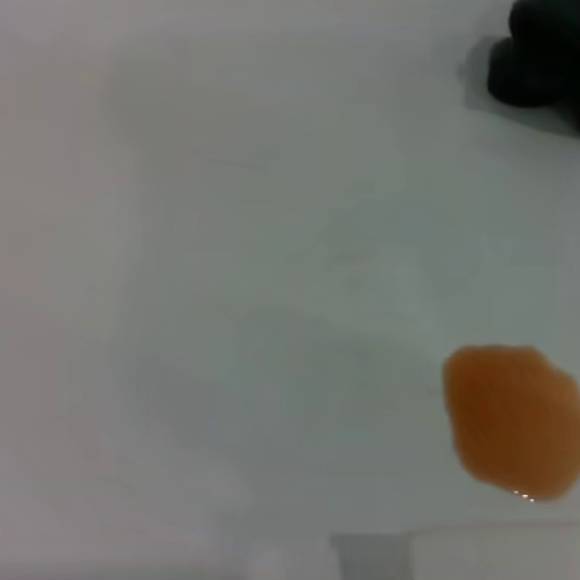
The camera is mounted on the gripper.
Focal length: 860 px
* **depth reading for the blob:** 250 mm
* **true width of the blob:** 50 mm
